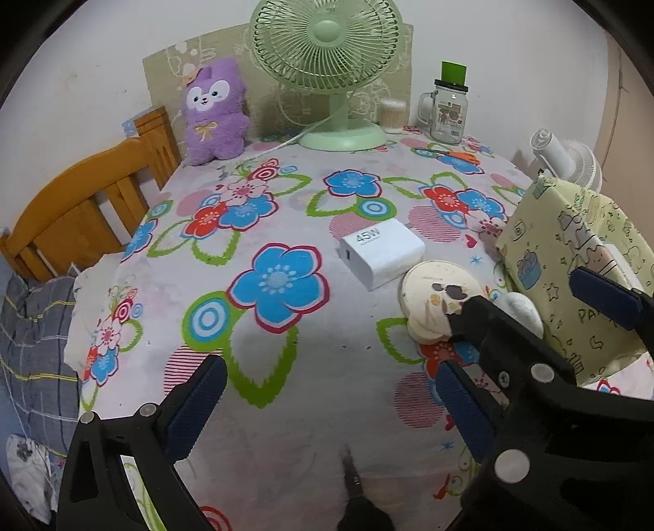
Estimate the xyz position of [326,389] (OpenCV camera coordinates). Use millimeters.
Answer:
(-2, 66, 149)

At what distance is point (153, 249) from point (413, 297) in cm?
29.1

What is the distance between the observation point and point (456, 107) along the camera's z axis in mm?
363

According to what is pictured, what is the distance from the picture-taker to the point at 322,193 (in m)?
0.294

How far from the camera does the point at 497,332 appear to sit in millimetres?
64

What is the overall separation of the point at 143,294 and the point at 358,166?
1.070ft

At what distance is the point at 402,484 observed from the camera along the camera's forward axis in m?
0.107

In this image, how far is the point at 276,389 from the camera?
15.0 centimetres

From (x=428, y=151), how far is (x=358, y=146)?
13.5cm

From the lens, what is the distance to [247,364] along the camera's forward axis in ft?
0.529

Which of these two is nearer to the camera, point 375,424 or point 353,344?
point 375,424

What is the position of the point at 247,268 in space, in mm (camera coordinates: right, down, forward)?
(-74, -15, 219)

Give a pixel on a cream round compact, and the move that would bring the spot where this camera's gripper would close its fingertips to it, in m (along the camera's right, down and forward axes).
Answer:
(440,300), offset (0.083, -0.023, 0.045)

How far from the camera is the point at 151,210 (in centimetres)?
31.1

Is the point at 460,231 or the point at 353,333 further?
the point at 460,231

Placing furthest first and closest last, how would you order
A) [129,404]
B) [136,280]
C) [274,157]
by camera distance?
[274,157] > [136,280] > [129,404]

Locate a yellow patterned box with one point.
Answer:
(572,262)

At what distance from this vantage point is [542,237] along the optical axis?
0.465 feet

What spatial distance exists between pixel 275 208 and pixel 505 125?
2.546ft
